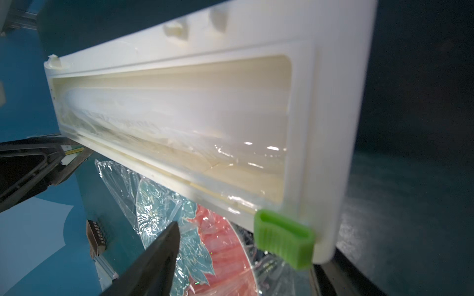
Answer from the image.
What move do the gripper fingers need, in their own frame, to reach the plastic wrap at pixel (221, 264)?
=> left 0.7 in, down 5.0 in and forward 2.2 in
